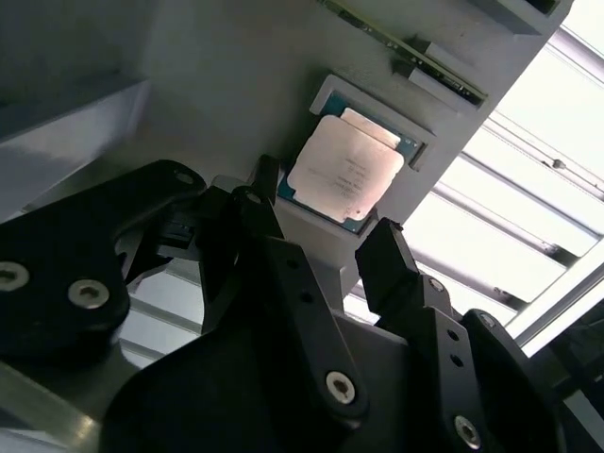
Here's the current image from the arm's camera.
The spot at <311, 346> has a depth from the camera of 0.066 meters.
From the viewpoint of this photo, the spot at <360, 428> is 0.062 meters away.
The spot at <307, 115> lies at roughly 0.172 meters from the camera.
Between the spot at <112, 236> and the spot at <254, 18>, the distance is 0.118 meters.
